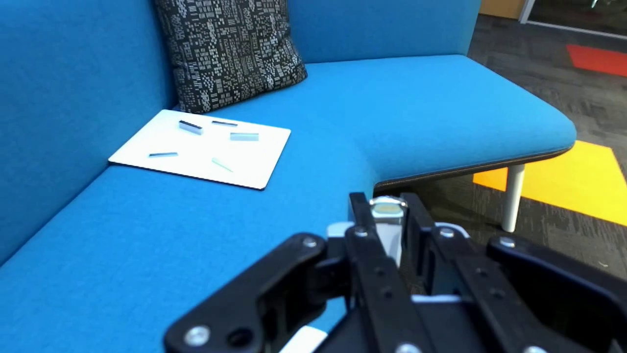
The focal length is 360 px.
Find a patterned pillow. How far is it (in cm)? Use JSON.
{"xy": [236, 60], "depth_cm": 80.9}
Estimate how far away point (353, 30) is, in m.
1.046
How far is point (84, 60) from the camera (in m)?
0.573
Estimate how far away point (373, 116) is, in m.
0.846
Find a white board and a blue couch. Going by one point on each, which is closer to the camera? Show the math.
White board: pixel (249, 157), depth ~ 67.7 cm
Blue couch: pixel (127, 239), depth ~ 52.8 cm
Compare the depths: 52.8 < 67.7
Closer to the camera: blue couch
